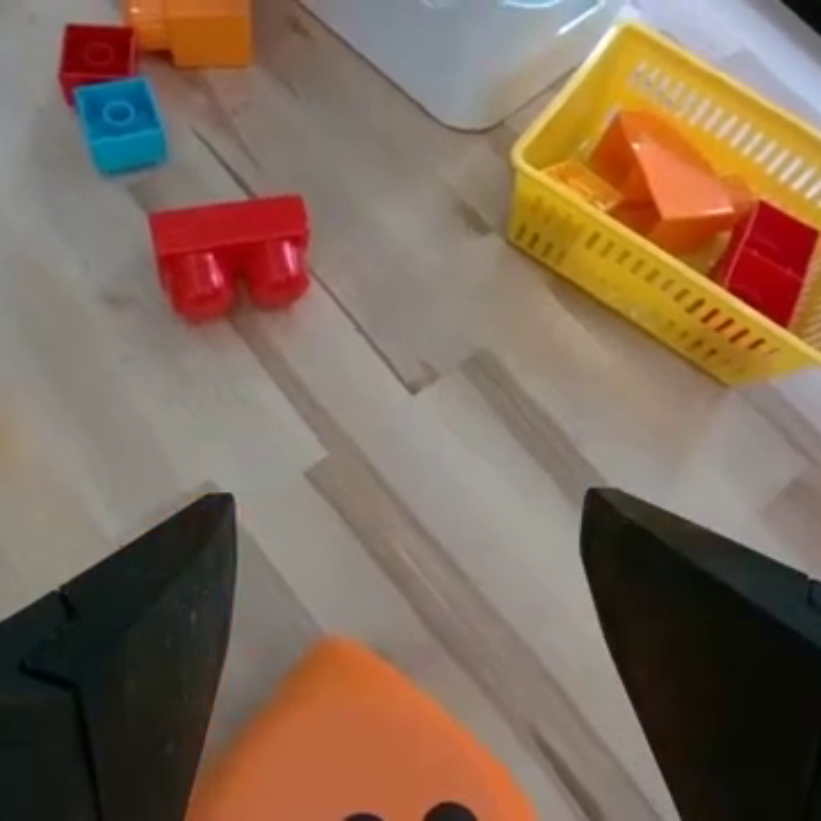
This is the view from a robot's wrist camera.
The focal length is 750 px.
Prompt: What's the grasp width for the teal block at pixel (119, 115)?
Response: 3.3 centimeters

Prompt: Measure the orange dotted die at pixel (352, 753) to the teal block at pixel (119, 115), straight line.
Response: 27.7 centimeters

